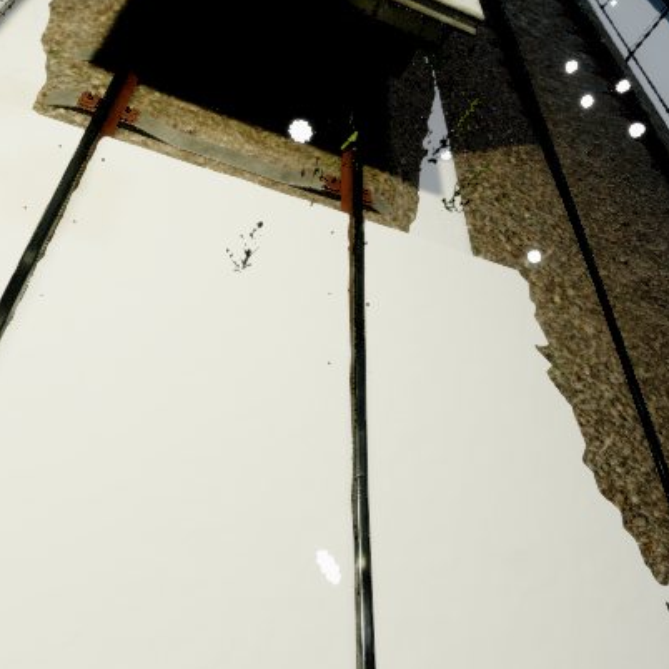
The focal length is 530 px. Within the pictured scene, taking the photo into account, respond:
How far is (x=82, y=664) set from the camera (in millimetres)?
2037

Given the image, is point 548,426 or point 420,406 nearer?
point 420,406

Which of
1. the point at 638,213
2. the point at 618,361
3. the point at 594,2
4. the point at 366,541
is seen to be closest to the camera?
the point at 366,541

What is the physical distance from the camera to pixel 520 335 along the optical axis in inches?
176

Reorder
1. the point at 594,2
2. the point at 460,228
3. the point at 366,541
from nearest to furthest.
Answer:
the point at 366,541 → the point at 460,228 → the point at 594,2

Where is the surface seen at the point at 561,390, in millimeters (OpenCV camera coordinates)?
(1718, 443, 4240)

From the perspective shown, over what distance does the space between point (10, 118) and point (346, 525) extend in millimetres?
3583

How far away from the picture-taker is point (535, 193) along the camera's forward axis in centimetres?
587

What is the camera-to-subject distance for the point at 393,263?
4.36 meters

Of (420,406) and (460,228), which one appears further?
(460,228)

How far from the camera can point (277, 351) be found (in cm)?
338

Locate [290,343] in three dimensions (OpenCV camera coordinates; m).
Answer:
(-0.30, 0.07, 3.46)

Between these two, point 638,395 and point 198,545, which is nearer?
point 198,545

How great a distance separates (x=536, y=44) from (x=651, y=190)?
352 centimetres

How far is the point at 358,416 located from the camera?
10.5 ft

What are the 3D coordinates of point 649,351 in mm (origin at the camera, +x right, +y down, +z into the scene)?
(2732, 173, 4931)

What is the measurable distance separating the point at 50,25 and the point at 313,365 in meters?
4.08

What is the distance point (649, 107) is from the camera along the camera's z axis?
955 centimetres

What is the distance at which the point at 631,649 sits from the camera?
313 centimetres

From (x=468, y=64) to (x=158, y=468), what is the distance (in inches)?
280

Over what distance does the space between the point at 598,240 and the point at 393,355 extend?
10.7 ft

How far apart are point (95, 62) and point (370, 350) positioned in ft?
11.4

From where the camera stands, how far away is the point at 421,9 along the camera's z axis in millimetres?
4008
